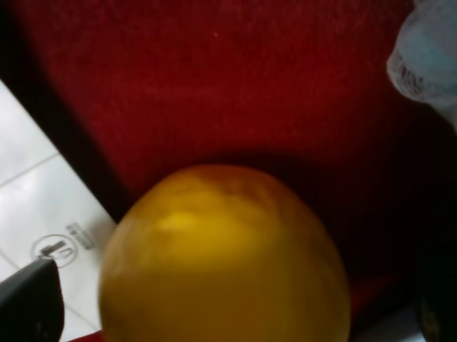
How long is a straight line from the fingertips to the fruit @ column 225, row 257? That's about 1.1 in.
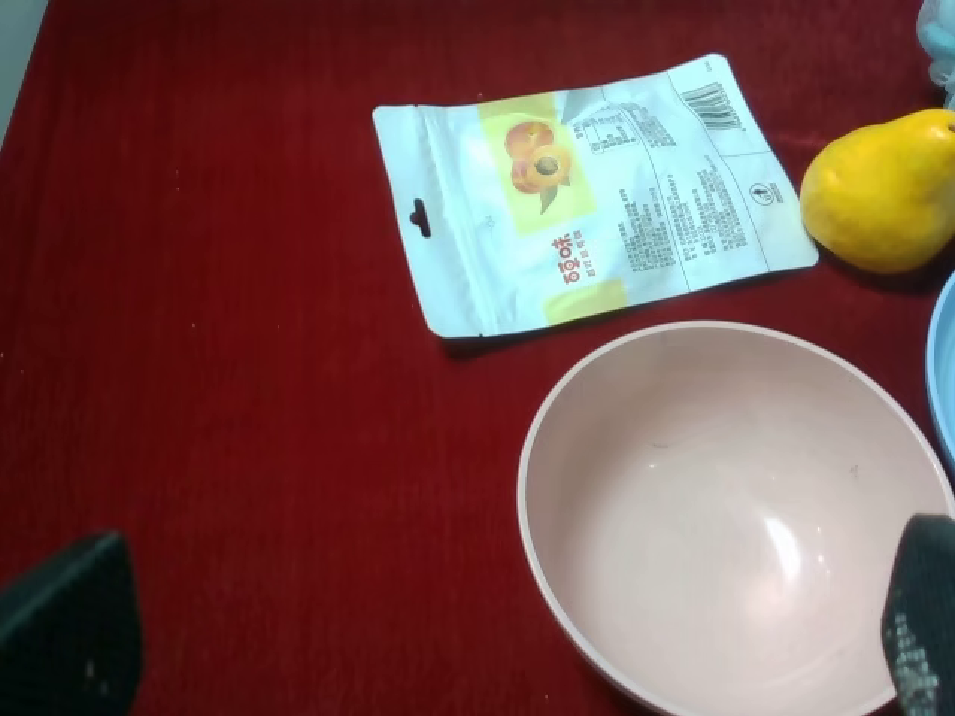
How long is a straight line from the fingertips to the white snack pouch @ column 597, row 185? That's about 13.7 in.
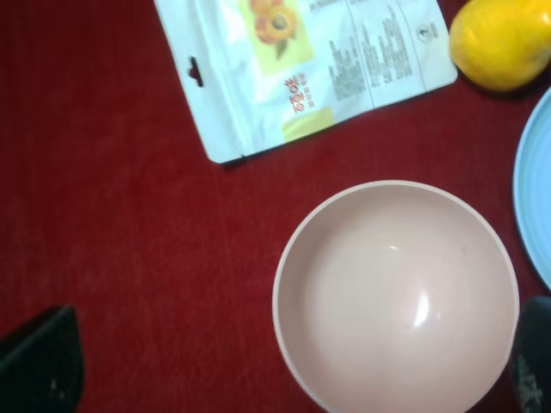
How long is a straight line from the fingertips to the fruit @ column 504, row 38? That's about 11.9 in.
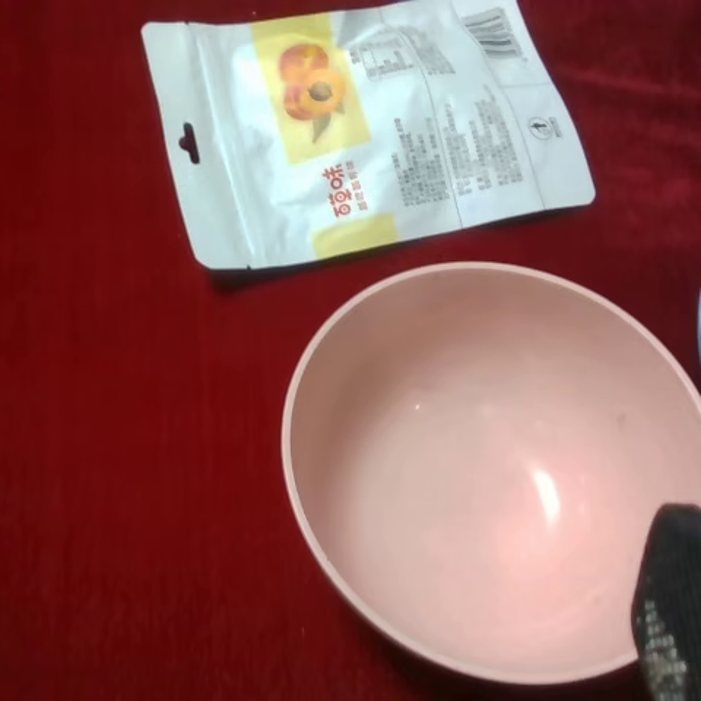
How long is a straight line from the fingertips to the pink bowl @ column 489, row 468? That's about 10.2 in.
